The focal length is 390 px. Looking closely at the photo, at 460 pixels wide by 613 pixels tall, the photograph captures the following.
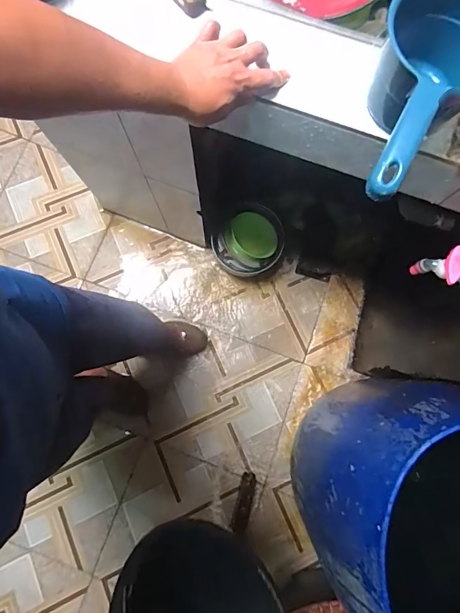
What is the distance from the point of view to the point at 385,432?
0.659 m

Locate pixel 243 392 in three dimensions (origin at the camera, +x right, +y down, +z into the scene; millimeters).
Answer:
(44, 278, 1314)

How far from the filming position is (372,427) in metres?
0.699

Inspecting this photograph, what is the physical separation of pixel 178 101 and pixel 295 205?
3.197ft

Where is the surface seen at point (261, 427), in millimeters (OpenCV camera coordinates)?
(102, 389, 1311)

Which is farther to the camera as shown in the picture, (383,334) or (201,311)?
(201,311)

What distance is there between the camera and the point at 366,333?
4.219ft

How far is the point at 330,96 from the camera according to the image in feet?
1.803

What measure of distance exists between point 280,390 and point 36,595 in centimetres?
92.4

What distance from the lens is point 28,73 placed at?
0.281 m

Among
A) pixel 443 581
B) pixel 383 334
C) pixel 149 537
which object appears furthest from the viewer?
pixel 383 334

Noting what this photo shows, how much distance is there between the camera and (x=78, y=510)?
1.239 meters

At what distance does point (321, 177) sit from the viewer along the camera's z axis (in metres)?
1.226

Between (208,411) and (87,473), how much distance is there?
418mm

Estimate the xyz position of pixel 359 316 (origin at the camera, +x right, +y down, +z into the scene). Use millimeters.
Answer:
(447, 29, 1350)

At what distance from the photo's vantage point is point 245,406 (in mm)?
1314

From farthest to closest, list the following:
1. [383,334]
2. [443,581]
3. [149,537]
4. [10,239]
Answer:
[10,239]
[383,334]
[443,581]
[149,537]

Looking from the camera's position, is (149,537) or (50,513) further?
(50,513)

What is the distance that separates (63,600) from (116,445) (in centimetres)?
43.0

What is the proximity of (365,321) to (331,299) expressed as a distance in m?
0.133

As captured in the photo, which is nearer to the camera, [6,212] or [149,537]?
[149,537]

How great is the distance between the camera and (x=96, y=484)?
1.257 meters

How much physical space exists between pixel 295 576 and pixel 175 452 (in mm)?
501
